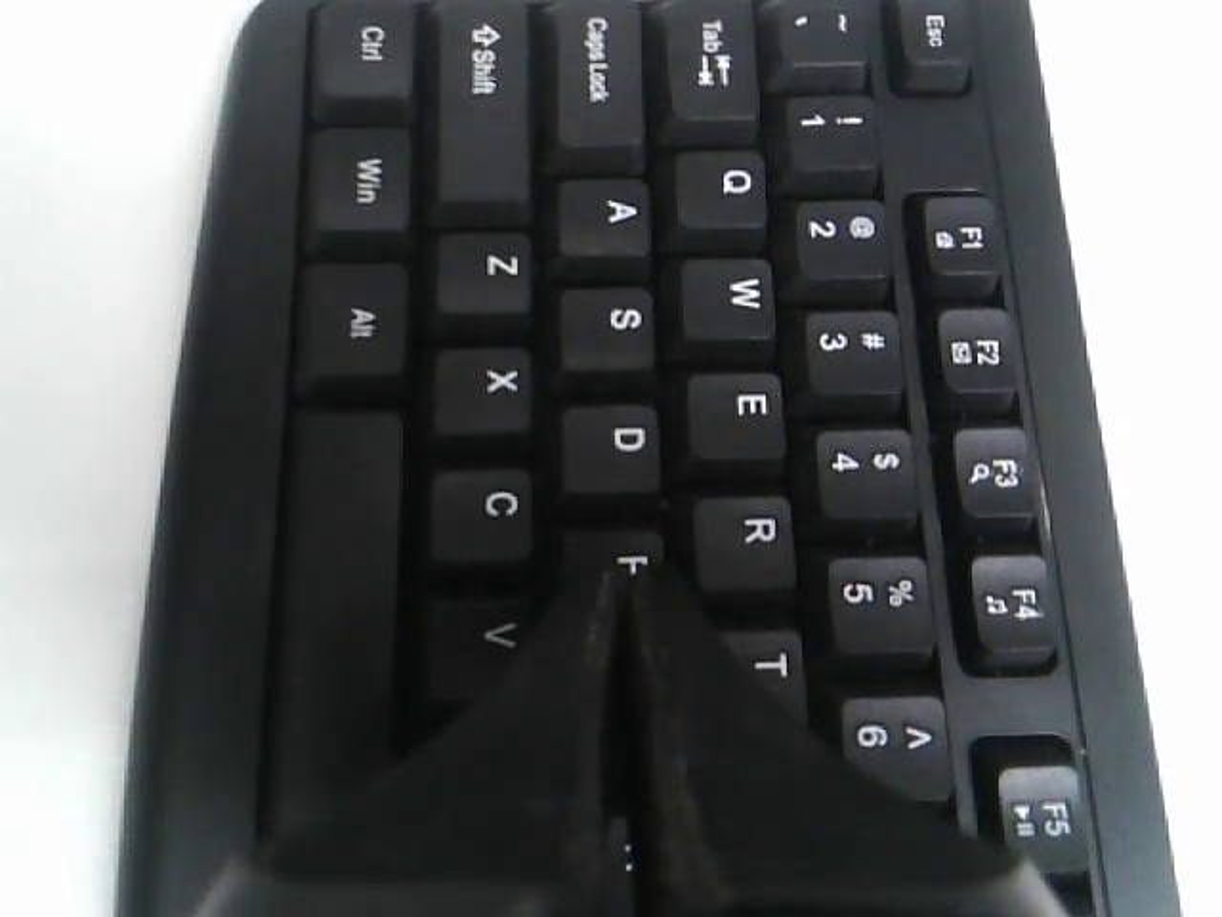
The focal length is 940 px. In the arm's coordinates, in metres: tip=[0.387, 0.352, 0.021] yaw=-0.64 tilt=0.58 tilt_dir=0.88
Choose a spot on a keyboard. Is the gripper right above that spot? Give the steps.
Keyboard: at (690, 285)
Where the gripper would land: (615, 678)
Error right in the picture ≈ 0.011 m
Error up in the picture ≈ 0.059 m
Picture right, in the arm's axes = (cos(yaw), sin(yaw)) = (cos(-0.64), sin(-0.64)) = (0.802, -0.597)
Picture up, in the arm's axes = (-sin(yaw), cos(yaw)) = (0.597, 0.802)
Move = error right * picture right + error up * picture up = 0.011 * (0.802, -0.597) + 0.059 * (0.597, 0.802) = (0.044, 0.041) m
New position = tip + move = (0.387, 0.352) + (0.044, 0.041) = (0.431, 0.393) m
Distance to move = sqrt(0.044^2 + 0.041^2) = 0.060 m
Lined up (within 0.02 m)? 0.060 >= 0.02, so no
